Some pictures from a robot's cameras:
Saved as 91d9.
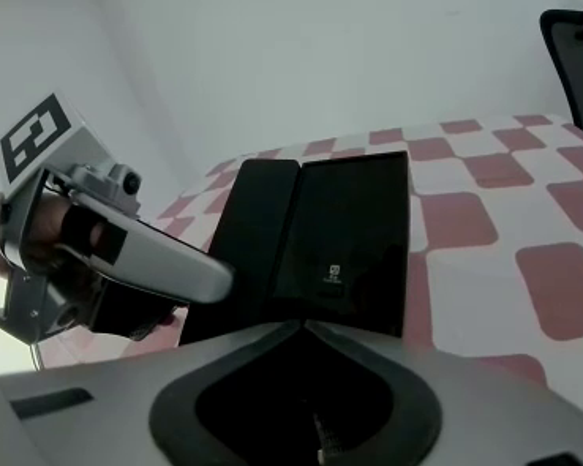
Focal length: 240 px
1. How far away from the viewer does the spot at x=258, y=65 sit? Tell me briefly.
It's about 90.2 centimetres away.
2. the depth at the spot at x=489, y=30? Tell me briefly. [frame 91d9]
Around 51.7 centimetres.
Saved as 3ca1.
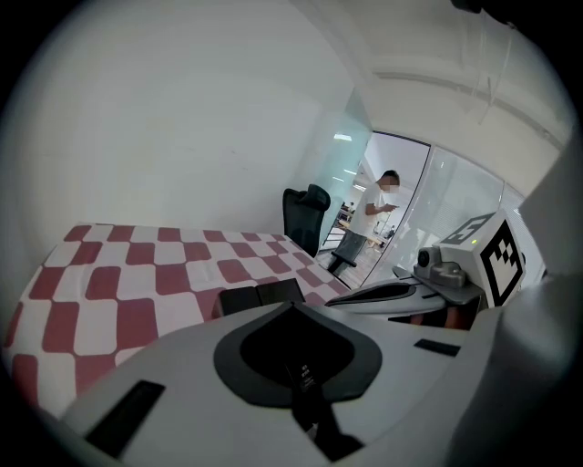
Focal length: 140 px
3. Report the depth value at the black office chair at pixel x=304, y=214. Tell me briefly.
That's 108.5 centimetres.
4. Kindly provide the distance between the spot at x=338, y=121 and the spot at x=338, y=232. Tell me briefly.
Roughly 276.1 centimetres in a straight line.
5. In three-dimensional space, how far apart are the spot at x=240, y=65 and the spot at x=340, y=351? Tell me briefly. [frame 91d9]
Approximately 119.3 centimetres.
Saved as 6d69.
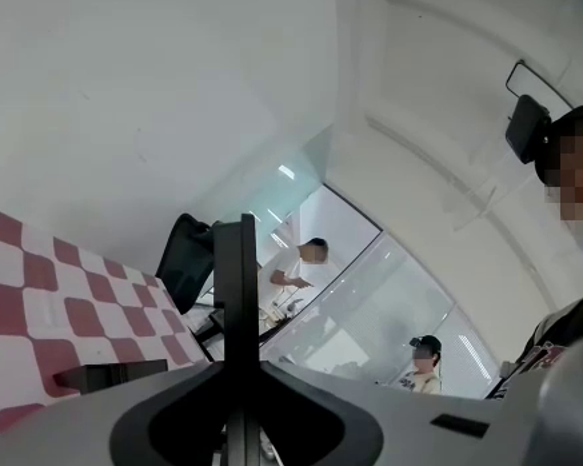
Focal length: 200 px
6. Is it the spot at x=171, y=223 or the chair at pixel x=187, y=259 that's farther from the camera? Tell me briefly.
Farther: the spot at x=171, y=223
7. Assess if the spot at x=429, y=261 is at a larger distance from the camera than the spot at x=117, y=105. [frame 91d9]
no
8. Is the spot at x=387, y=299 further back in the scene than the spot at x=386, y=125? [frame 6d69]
no
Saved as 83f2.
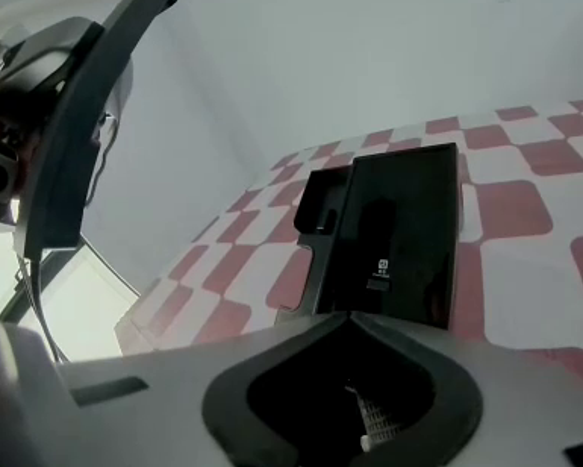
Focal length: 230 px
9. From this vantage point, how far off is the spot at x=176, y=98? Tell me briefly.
128.0 centimetres.
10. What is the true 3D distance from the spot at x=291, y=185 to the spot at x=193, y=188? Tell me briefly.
It comes to 116.8 centimetres.
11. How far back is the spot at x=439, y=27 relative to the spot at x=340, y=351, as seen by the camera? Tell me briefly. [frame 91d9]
It's 50.2 centimetres deeper.
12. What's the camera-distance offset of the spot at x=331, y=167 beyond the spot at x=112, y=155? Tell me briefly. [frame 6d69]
About 190.7 centimetres further away.
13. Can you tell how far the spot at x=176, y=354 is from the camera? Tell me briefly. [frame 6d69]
Close to 36.0 centimetres.
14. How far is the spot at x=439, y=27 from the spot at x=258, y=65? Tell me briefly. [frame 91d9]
My estimate is 77.0 centimetres.
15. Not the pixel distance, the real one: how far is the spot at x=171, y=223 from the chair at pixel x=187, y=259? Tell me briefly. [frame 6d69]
I'd say 37.2 centimetres.
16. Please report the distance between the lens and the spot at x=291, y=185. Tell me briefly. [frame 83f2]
Roughly 45.9 centimetres from the viewpoint.
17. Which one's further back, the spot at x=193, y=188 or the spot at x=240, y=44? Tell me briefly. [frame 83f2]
The spot at x=193, y=188 is deeper.
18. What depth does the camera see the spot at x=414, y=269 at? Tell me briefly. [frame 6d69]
212.8 centimetres or so.
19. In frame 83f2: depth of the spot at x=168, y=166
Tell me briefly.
Estimated at 131.0 centimetres.
